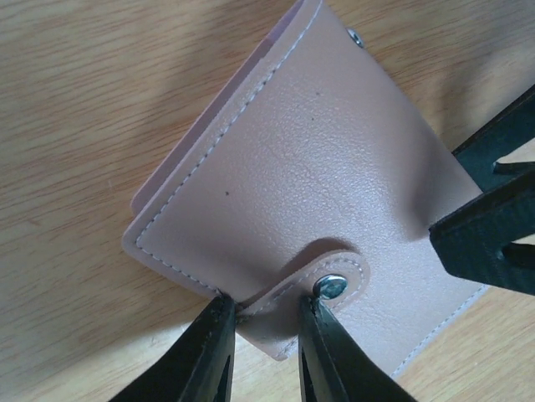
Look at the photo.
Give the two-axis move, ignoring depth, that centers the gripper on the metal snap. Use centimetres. 1.8 centimeters right / 1.1 centimeters up
